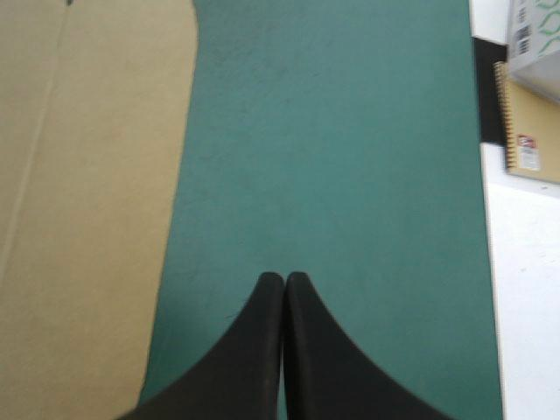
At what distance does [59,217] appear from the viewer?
31.1 cm

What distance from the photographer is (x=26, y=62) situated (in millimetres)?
334

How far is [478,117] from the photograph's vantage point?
0.458 metres

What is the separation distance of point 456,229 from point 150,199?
0.919 feet

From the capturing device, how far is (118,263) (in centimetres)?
31.4

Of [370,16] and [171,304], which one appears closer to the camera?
[171,304]

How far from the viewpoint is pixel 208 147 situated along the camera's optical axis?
1.179ft

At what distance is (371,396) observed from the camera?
0.065m

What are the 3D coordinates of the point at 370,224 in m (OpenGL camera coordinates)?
(0.082, -0.031, -0.386)

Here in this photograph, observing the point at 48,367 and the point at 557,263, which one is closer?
the point at 48,367

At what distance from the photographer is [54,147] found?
0.323 meters

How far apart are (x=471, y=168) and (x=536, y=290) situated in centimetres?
13.3

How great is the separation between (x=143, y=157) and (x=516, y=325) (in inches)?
14.44

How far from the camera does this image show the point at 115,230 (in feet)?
1.050

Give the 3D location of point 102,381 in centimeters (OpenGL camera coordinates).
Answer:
(-11.7, -12.8, -28.9)

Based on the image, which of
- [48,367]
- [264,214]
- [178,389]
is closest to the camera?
[178,389]

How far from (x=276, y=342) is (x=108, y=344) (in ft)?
0.829

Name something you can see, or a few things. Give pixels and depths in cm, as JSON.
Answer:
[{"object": "lid panel", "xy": [80, 220], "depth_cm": 31.4}]
